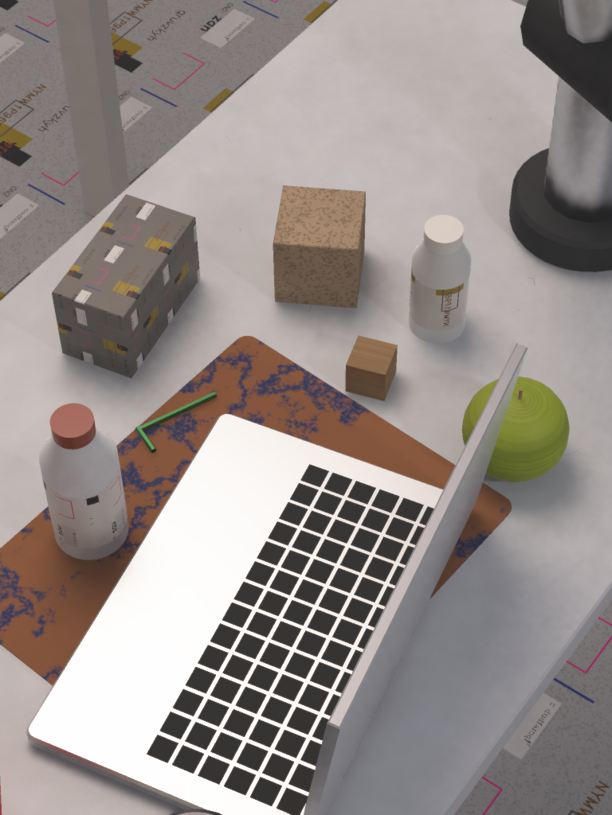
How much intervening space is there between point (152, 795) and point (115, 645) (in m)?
0.114

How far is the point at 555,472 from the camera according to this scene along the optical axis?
1331 mm

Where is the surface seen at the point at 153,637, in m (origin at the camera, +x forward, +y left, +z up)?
(1.229, 0.106, -0.160)

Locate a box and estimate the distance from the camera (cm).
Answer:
(127, 285), 135.6 cm

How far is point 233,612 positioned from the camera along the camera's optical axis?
1.240 metres

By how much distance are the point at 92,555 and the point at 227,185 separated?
39.8 cm

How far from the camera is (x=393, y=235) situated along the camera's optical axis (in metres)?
1.487

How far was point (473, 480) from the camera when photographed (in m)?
1.181

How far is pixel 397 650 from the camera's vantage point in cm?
115.6

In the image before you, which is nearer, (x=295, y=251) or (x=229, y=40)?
(x=295, y=251)

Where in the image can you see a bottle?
[440,282]

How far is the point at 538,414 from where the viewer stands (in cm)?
127.6

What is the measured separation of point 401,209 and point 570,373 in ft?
0.730

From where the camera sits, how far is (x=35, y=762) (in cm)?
118.4

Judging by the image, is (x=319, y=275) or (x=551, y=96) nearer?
(x=319, y=275)

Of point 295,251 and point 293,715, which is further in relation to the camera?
point 295,251

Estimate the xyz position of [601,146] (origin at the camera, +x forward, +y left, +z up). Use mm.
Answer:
(1381, -231, 204)

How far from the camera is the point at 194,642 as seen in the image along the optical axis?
4.022 feet

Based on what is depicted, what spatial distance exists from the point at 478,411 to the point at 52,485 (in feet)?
1.025
